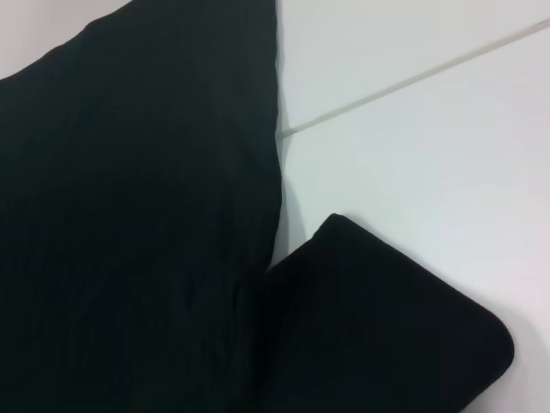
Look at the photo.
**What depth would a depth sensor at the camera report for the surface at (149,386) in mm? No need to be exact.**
295 mm

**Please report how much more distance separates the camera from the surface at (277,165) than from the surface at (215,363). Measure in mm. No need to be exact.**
61 mm

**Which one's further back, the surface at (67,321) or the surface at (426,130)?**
the surface at (67,321)

